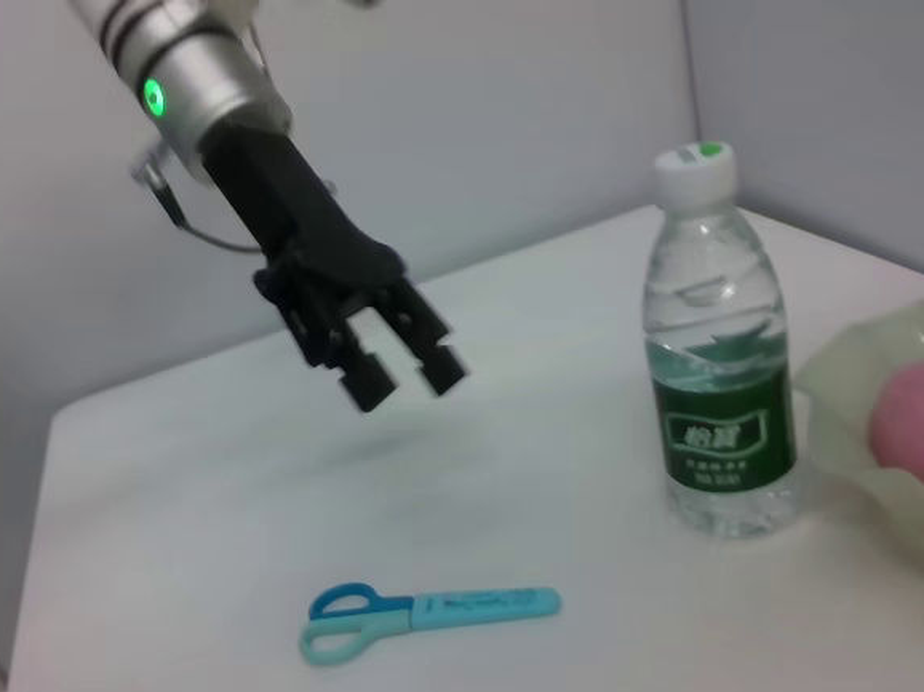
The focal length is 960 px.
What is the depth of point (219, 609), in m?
0.500
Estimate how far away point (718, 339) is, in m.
0.400
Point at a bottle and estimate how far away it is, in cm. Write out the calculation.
Position in the image: (712, 294)
Edge pixels: (693, 144), (740, 537)
Size in the image = sqrt((740 - 693)^2 + (537 - 144)^2) = 396 px
True size: about 17.8 cm
Depth = focal length * true size / size in the image = 960 * 17.8 / 396 = 43.2 cm
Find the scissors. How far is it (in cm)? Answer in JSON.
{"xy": [386, 616], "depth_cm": 45.7}
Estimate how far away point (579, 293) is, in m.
0.750
